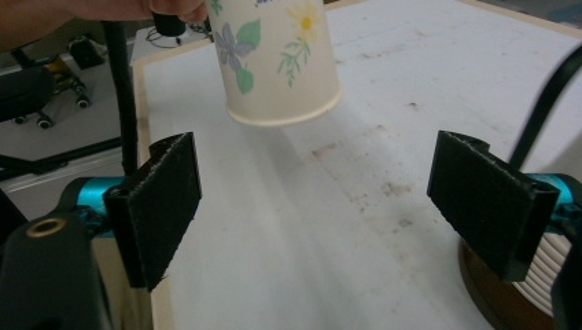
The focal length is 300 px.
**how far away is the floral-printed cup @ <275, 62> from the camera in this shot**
143 mm

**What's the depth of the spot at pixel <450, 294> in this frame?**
170 mm

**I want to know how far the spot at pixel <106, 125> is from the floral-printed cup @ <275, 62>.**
1720 mm

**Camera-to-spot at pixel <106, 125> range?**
1561 mm

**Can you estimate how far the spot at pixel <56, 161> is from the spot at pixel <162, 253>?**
1654 mm

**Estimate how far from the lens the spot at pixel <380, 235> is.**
203 mm

